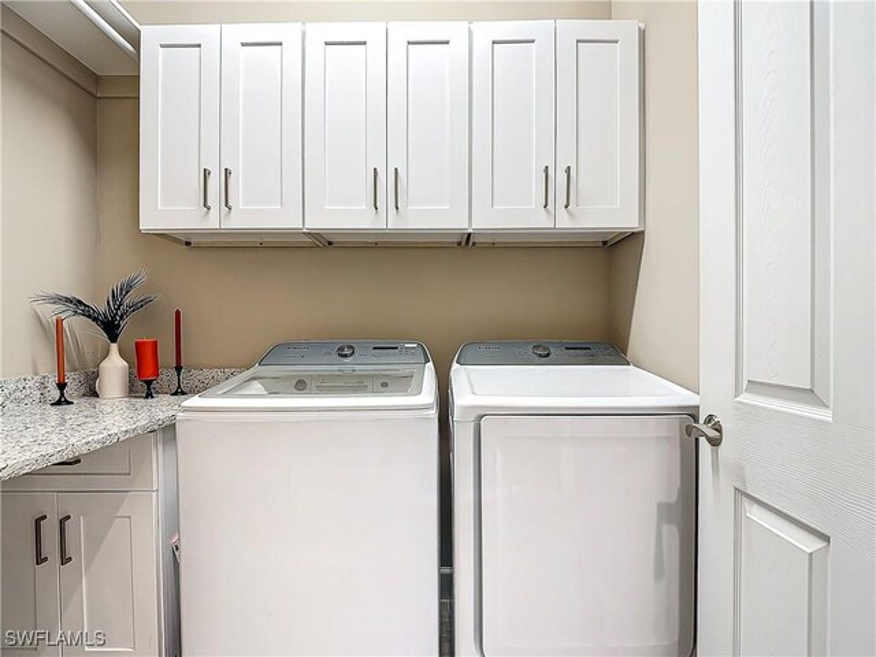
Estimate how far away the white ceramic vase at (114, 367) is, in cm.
211.1
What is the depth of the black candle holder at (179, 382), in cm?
226.4
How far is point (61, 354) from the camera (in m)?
1.913
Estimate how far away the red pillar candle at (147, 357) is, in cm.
213.7
